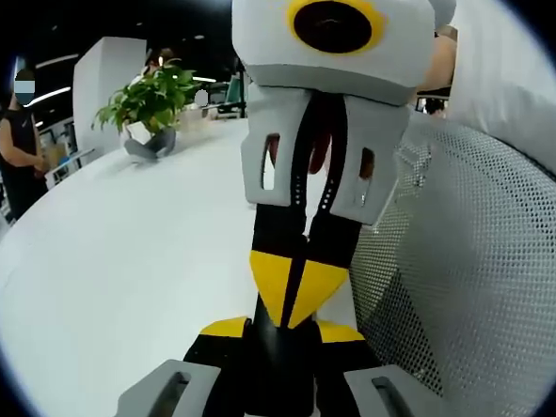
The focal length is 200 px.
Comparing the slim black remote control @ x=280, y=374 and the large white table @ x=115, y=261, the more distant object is the large white table.
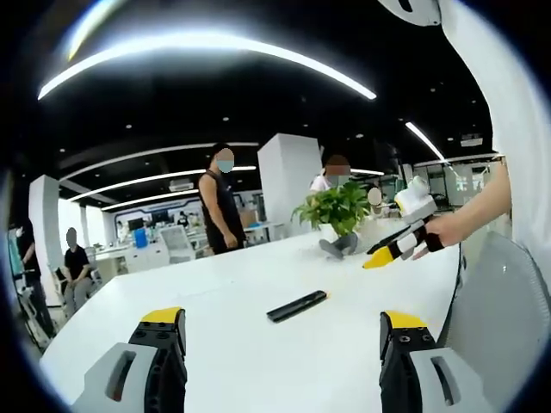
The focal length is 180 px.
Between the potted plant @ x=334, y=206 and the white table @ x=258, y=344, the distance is 62 centimeters.
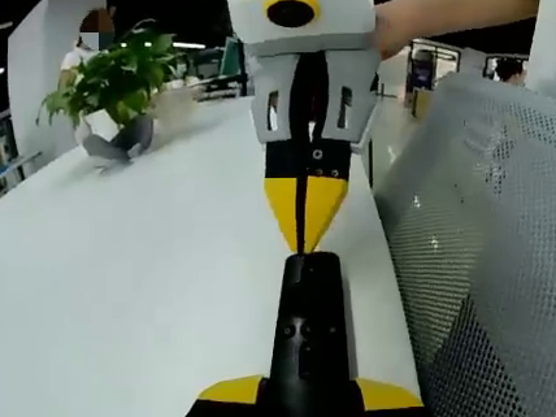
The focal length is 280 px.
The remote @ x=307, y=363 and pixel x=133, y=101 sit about 63 centimeters from each other.
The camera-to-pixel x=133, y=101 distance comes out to 53 centimeters.
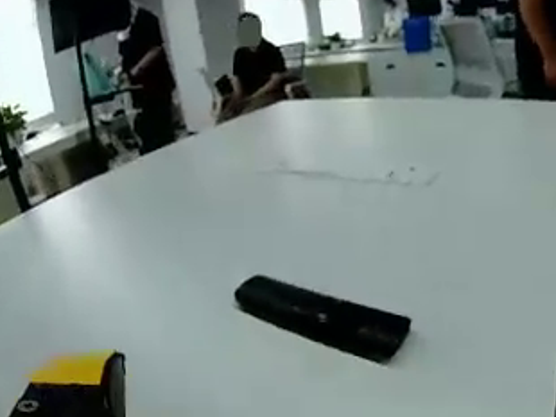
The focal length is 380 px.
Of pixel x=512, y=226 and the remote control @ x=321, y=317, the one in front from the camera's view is the remote control @ x=321, y=317.
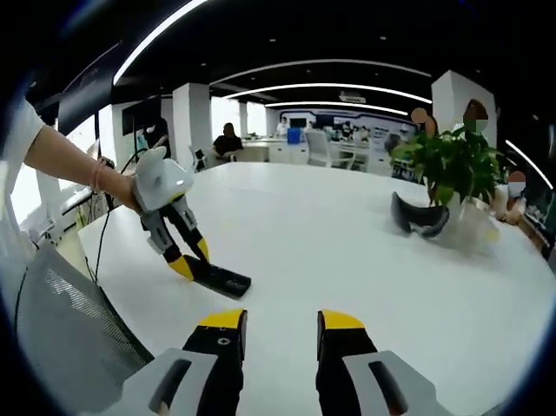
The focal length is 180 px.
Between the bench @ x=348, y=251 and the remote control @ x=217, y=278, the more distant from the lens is the bench.
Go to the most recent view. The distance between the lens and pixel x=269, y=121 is 482 centimeters.
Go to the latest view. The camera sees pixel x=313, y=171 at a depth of 96 centimeters.
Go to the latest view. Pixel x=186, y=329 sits 19 centimeters from the camera.
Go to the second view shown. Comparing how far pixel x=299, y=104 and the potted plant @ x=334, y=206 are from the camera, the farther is pixel x=299, y=104.
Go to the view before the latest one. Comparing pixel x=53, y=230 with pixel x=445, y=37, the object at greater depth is pixel x=445, y=37.
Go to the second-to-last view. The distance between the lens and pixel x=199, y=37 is 319 centimeters.
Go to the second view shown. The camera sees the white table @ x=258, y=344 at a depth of 27 centimeters.
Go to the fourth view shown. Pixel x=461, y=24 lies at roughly 161 centimeters from the camera.
